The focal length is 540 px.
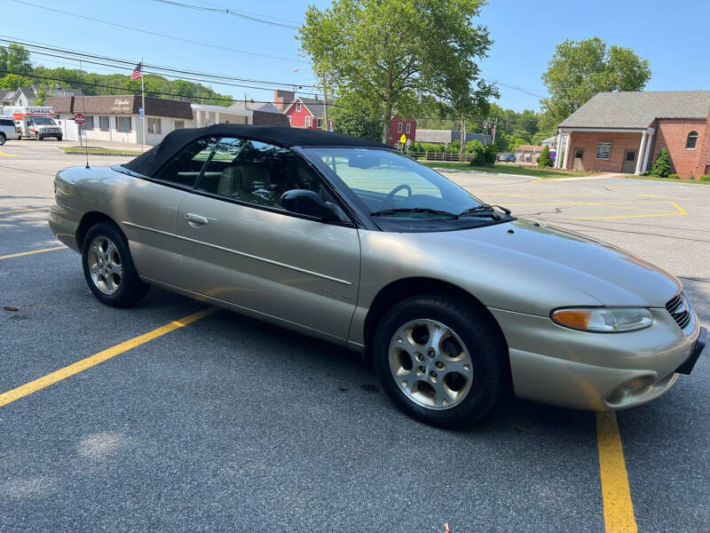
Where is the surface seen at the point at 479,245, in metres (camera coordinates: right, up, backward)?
(0.69, 0.12, -3.00)

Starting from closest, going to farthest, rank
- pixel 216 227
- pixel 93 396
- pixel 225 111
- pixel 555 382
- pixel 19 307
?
pixel 555 382, pixel 93 396, pixel 216 227, pixel 19 307, pixel 225 111

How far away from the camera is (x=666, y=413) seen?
129 inches

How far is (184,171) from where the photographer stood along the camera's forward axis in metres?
4.05

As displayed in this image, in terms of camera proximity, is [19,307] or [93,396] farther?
[19,307]

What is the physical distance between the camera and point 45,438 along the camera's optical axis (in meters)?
2.67

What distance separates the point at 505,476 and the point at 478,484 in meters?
0.16

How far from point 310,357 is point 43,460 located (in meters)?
1.78

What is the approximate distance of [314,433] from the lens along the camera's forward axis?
9.42ft

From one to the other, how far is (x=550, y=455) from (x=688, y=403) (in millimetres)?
1240

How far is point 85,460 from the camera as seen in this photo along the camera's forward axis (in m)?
2.52

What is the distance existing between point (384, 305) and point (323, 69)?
4279cm

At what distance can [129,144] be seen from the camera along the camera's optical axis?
5381 cm

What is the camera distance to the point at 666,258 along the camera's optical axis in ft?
26.2

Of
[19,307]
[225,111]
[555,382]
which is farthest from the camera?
[225,111]

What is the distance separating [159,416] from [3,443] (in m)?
0.72

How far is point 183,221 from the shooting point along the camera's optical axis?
12.6 ft

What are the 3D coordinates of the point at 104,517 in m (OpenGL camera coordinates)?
(-1.01, -1.01, -2.17)

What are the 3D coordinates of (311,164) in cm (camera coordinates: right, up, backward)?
(-28, 65, -346)

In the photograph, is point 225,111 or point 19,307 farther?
point 225,111

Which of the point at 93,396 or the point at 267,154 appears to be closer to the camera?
the point at 93,396

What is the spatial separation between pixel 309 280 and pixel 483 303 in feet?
3.57

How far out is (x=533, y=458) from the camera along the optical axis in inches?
108
